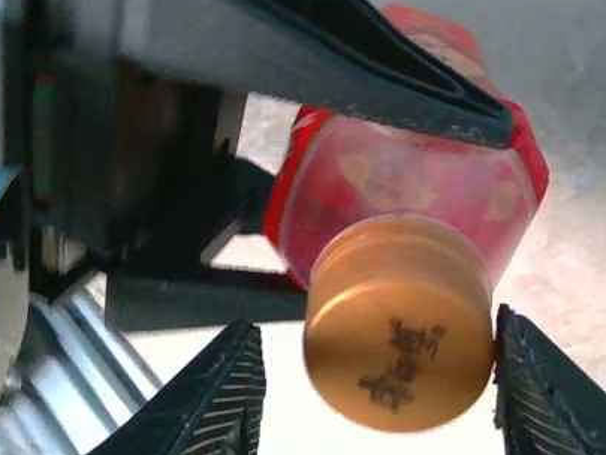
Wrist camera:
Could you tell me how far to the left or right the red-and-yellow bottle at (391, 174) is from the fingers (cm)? right 0.3 centimetres
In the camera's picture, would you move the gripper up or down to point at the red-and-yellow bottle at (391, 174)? up
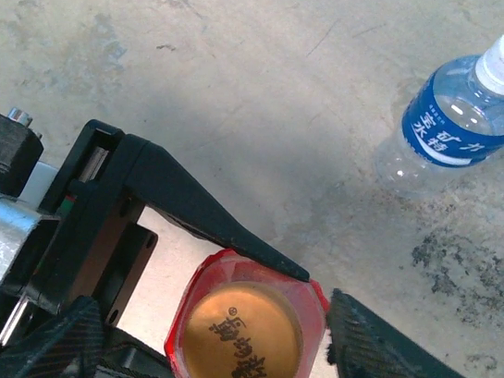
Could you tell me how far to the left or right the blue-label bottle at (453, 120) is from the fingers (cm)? right 14.7 centimetres
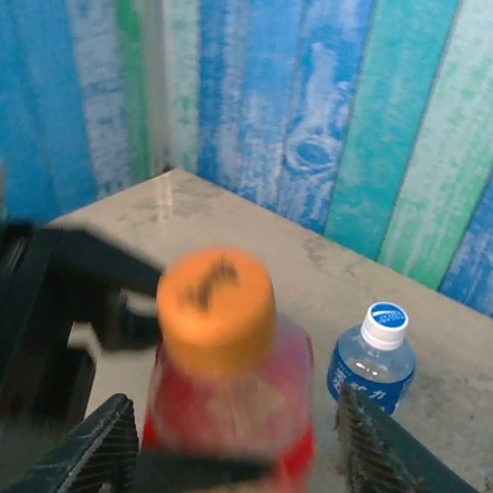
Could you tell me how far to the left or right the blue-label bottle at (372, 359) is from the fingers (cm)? right 10.3 centimetres
